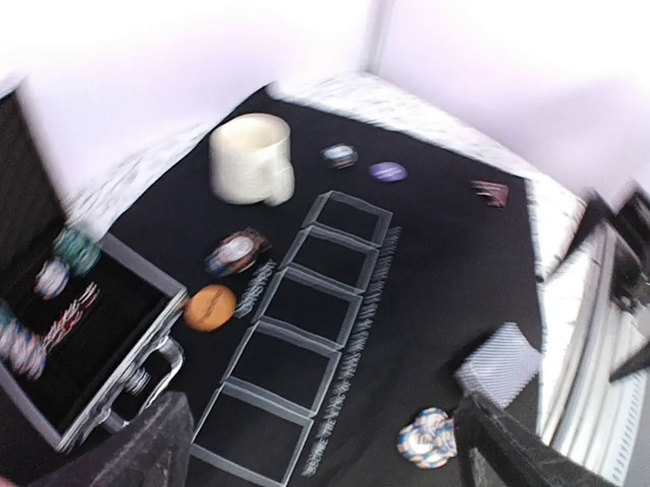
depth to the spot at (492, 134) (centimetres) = 75.7
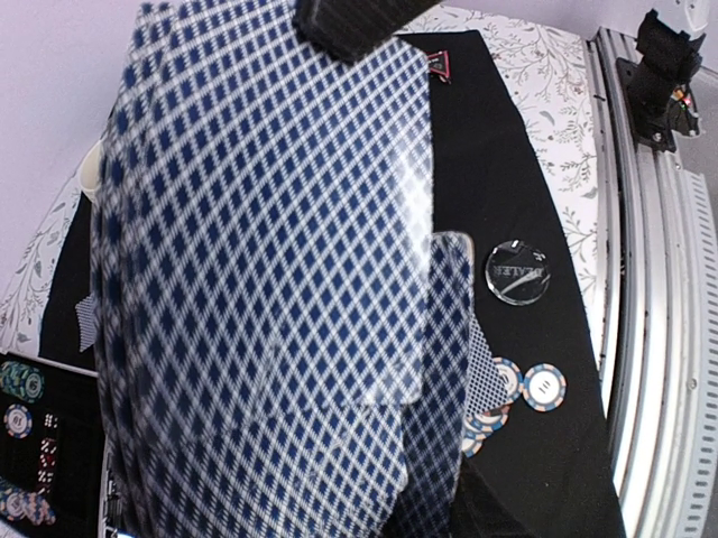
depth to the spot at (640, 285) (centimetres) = 30.6
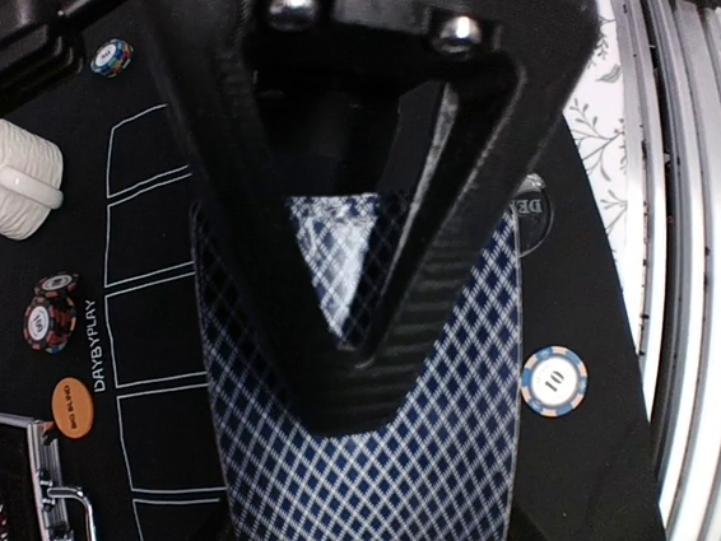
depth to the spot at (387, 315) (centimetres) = 6.4
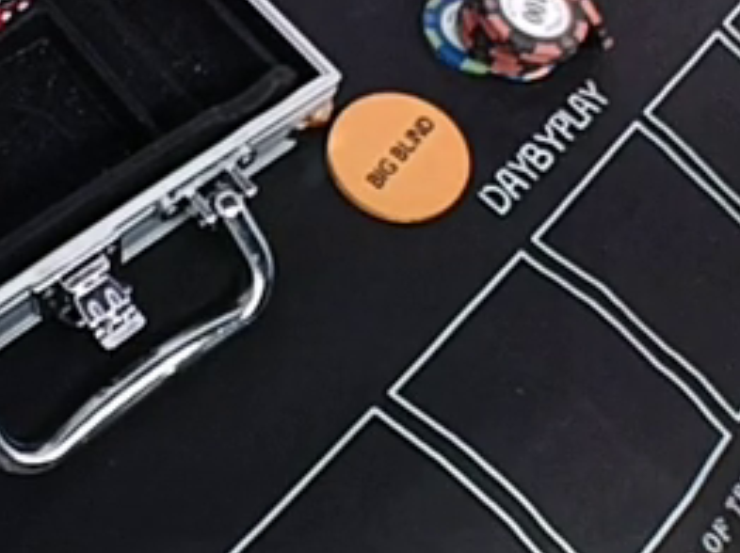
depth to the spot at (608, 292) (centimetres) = 32.0
